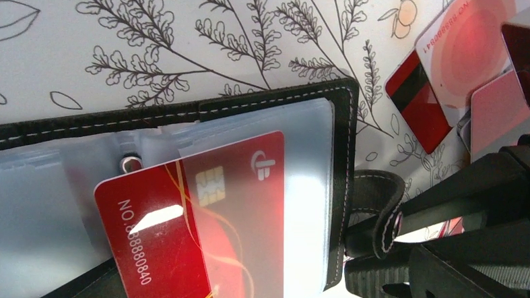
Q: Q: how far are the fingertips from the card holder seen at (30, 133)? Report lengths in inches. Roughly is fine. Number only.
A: 3
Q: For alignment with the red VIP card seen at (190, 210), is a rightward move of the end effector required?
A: No
